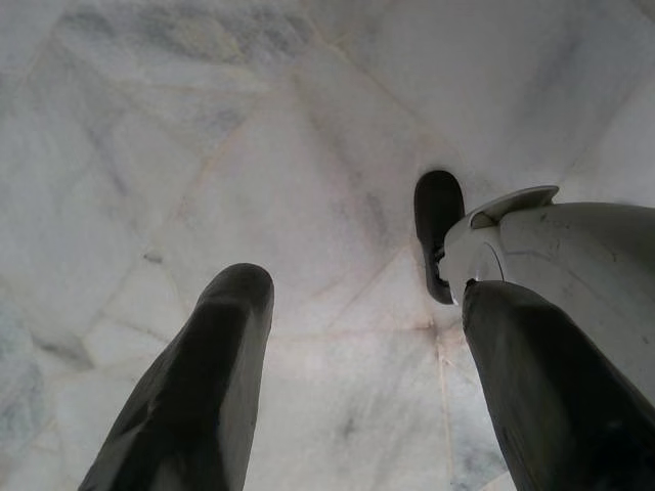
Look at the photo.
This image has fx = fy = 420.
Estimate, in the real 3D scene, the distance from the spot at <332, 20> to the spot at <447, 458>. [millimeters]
Just about 693 mm.

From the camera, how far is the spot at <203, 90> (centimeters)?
Approximately 62.8 cm.

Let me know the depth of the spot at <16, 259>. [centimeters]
It's roughly 70.0 cm from the lens.

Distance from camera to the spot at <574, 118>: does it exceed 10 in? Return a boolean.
true

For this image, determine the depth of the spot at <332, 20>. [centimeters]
Depth: 59.8 cm.

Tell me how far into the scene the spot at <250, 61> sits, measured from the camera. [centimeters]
The camera is 61.6 cm from the spot at <250, 61>.

